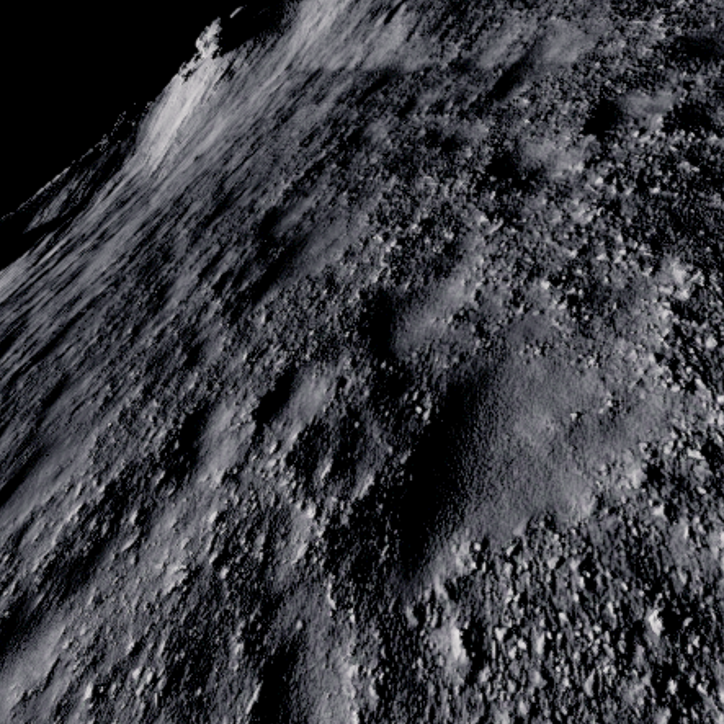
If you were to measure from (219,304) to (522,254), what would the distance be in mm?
4238

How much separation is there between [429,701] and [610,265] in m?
2.78

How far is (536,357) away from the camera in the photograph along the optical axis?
11.1ft

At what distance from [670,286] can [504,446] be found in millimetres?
1435

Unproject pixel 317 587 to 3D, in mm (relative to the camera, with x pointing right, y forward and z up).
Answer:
(-252, 3229, -1280)

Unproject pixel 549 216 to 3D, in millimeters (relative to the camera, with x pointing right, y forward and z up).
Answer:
(1590, 4261, 1242)

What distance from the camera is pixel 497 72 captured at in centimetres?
708

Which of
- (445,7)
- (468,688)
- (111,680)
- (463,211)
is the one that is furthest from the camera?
(445,7)

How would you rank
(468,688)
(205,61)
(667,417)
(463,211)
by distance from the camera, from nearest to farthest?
(468,688), (667,417), (463,211), (205,61)

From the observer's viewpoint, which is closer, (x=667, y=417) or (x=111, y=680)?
(x=667, y=417)

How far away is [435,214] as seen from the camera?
5374 millimetres

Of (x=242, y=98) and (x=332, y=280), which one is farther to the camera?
(x=242, y=98)

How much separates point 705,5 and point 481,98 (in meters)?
2.66

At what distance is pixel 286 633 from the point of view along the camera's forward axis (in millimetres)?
3154

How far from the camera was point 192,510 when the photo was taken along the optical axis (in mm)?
4385

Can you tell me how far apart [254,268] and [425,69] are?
5240 mm

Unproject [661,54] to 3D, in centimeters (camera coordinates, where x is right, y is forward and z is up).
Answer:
(310, 498, 319)

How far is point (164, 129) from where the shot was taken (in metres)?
25.6

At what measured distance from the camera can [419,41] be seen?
33.0 feet

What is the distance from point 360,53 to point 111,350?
30.5 feet

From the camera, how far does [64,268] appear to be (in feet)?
50.9

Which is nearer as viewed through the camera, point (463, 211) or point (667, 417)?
point (667, 417)

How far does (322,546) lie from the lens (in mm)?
3398
